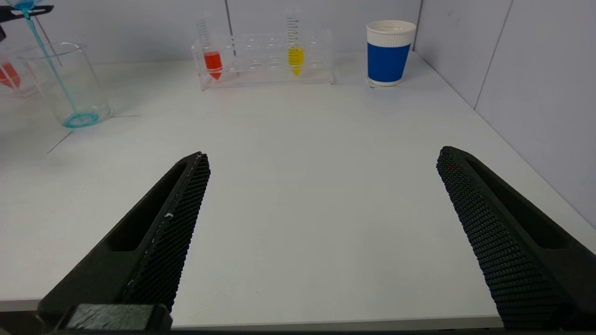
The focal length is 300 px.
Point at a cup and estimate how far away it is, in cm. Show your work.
Position in the image: (389, 33)
Edges: (391, 20), (391, 85)
Apparent size = 85 - 20 = 65 px
Physical size ≈ 10.9 cm
Depth = focal length * physical size / apparent size = 300 * 10.9 / 65 = 50.3 cm
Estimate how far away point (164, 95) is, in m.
0.528
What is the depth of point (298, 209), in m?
0.297
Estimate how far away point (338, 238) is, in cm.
26.7
